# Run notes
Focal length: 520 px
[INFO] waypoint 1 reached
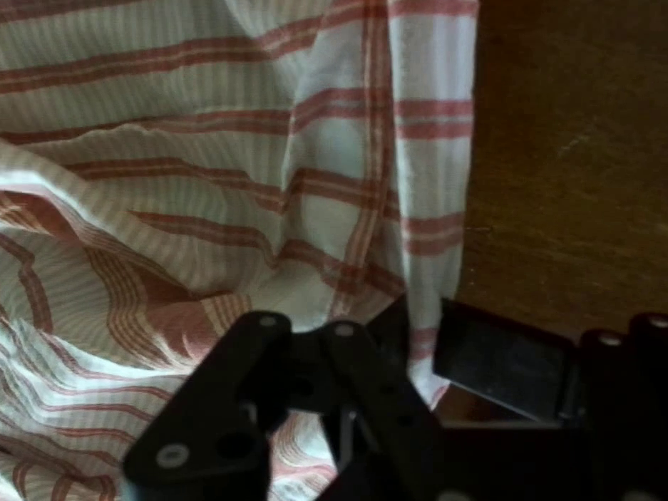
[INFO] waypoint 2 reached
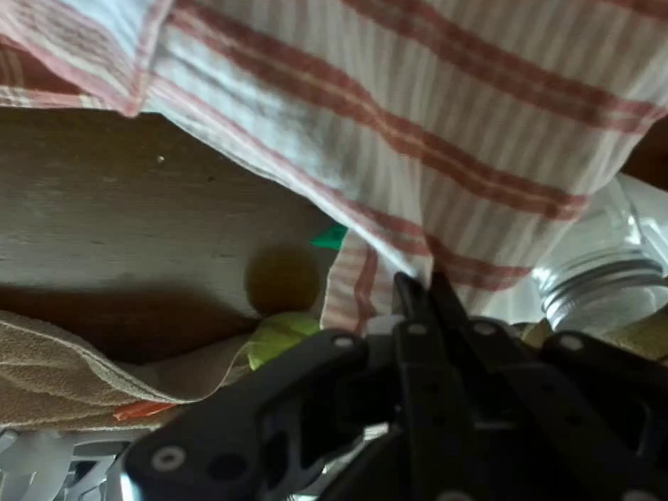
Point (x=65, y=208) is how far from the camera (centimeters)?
The range from the camera to point (x=65, y=208) is 26.8 centimeters.

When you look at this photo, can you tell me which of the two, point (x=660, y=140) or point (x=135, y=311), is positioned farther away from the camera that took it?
Between point (x=660, y=140) and point (x=135, y=311), the more distant from the lens is point (x=135, y=311).

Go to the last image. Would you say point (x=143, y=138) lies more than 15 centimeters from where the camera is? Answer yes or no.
yes

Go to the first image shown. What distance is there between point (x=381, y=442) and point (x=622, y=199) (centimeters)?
The estimated distance from point (x=622, y=199) to point (x=381, y=442) is 18.2 centimeters.

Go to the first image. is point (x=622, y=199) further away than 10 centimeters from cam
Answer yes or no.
yes

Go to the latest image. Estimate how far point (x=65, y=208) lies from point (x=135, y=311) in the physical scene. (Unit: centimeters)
The vector from point (x=135, y=311) to point (x=65, y=208) has a length of 13.3 centimeters.

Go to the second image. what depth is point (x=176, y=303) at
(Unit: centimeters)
The estimated depth of point (x=176, y=303) from the camera is 37.9 centimeters.

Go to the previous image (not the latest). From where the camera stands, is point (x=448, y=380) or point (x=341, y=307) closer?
Between point (x=341, y=307) and point (x=448, y=380), the nearer to the camera turns out to be point (x=448, y=380).

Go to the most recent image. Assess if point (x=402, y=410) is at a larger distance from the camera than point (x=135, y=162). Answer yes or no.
no

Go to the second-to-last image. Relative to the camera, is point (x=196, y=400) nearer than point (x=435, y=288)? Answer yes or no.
yes

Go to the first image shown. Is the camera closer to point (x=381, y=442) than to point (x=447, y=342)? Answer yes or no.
yes

